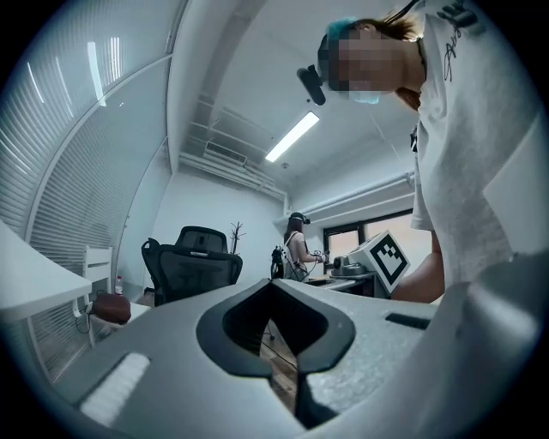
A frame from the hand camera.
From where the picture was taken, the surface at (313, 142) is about 2.5 m away.
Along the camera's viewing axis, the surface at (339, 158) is 2.8 m out.
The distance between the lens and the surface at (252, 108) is 1.9 m.
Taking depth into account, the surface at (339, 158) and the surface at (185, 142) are 3.5 m apart.
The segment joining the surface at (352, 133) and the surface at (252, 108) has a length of 2.0 m.
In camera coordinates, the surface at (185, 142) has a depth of 2.3 m.
